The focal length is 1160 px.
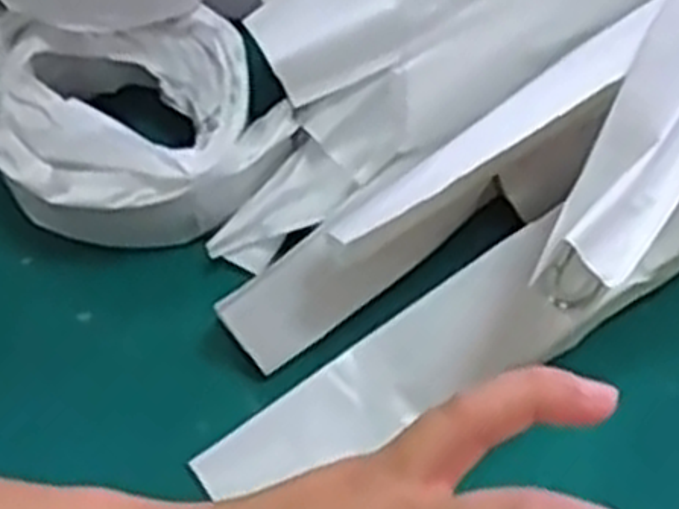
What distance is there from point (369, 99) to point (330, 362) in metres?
0.093

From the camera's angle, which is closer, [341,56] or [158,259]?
[341,56]

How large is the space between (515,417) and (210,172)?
0.175m

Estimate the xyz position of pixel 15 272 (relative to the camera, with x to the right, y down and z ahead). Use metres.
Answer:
(-0.123, 0.007, 0.453)

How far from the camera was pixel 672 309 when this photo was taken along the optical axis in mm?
431

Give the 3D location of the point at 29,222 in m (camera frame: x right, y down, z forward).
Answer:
(-0.117, -0.012, 0.451)

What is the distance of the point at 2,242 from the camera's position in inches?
17.85

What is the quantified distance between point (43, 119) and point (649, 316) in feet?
0.755

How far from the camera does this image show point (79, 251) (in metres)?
0.450

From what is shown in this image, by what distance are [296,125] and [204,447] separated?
11.8 cm

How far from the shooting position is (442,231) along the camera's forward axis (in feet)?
1.390

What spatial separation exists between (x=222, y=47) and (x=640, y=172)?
0.175m

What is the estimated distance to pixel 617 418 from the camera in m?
0.412

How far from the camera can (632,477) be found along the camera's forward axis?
404 mm

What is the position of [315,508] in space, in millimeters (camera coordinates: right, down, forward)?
(-6, 60, 278)

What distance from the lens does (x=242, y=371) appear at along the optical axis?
1.381 feet

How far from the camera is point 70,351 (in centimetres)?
44.5

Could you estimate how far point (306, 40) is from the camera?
39.5 centimetres

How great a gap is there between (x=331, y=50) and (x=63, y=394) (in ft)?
0.545
